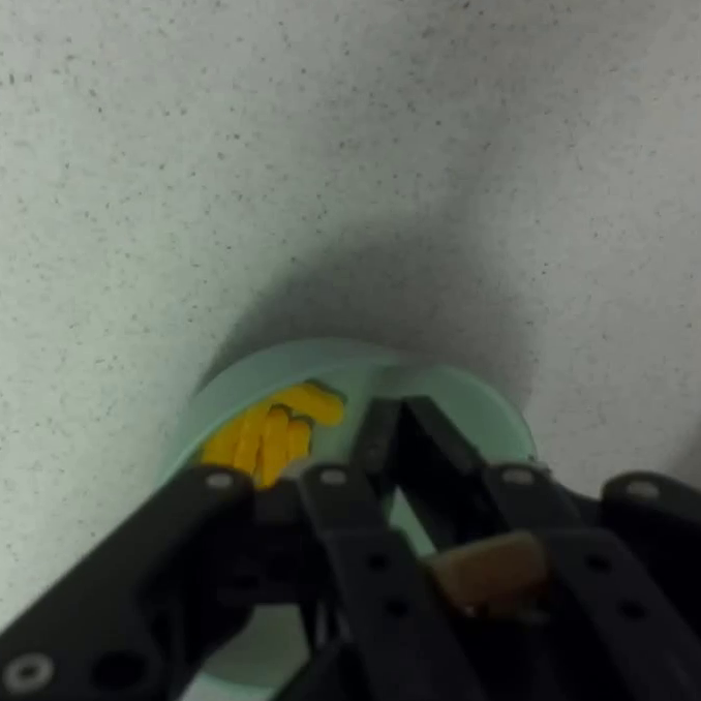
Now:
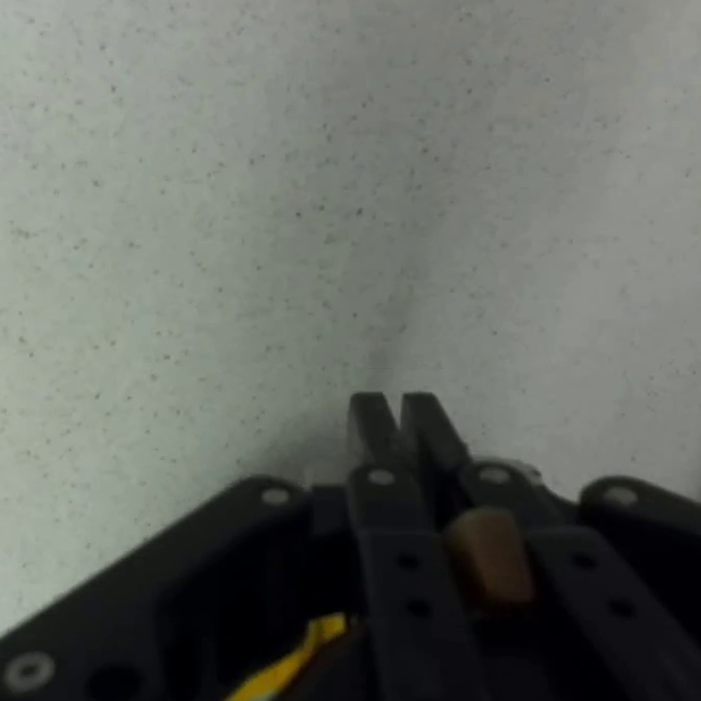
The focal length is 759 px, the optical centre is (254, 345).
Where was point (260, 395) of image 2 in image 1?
[325, 194]
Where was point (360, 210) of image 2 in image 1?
[467, 3]
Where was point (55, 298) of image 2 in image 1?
[130, 52]
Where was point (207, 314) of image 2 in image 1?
[285, 96]
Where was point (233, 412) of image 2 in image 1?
[295, 207]
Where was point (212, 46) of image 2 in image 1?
out of view
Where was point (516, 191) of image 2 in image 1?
[641, 8]
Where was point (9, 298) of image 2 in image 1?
[83, 44]
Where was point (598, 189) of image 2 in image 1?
out of view
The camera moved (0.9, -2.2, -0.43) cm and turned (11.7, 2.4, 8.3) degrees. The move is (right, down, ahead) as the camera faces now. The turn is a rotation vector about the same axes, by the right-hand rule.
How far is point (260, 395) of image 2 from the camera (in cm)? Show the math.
Match in image 1: (325, 194)
Lens distortion: small
Corrected for the turn = (325, 194) rotated by (-11.7, -2.4, -8.3) degrees = (281, 344)
Disparity in y = 344 - 395 = -51 px
Pixels from centre = 344 - 345 = -1 px
Depth = (focal length * move down - pixels from centre * move ahead) / disparity = (759 * (-2.2) - (-1) * (-0.43)) / (-51) = (-1669.8 - 0.43) / (-51) = -1670.23 / (-51) = 32.7 cm
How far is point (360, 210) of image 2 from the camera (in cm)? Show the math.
Match in image 1: (467, 3)
Lens distortion: small
Corrected for the turn = (467, 3) rotated by (-11.7, -2.4, -8.3) degrees = (383, 156)
Disparity in y = 156 - 210 = -54 px
Pixels from centre = 156 - 345 = -189 px
Depth = (focal length * move down - pixels from centre * move ahead) / disparity = (759 * (-2.2) - (-189) * (-0.43)) / (-54) = (-1669.8 - 81.27) / (-54) = -1751.07 / (-54) = 32.4 cm
